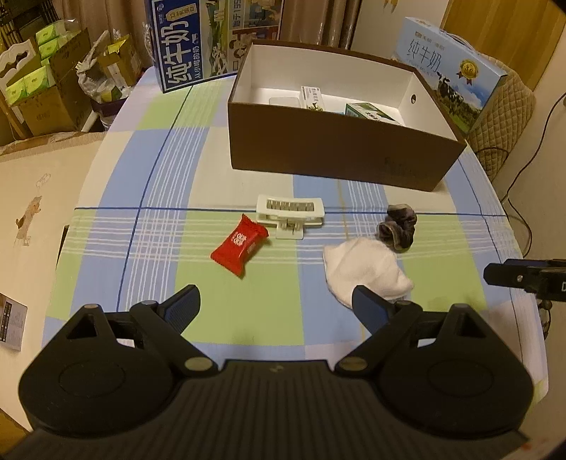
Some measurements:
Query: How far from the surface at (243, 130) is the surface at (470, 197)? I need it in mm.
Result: Around 431mm.
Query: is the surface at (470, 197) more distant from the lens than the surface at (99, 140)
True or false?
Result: False.
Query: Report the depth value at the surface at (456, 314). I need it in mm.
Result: Around 75mm.
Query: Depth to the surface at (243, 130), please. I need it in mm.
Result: Around 319mm.
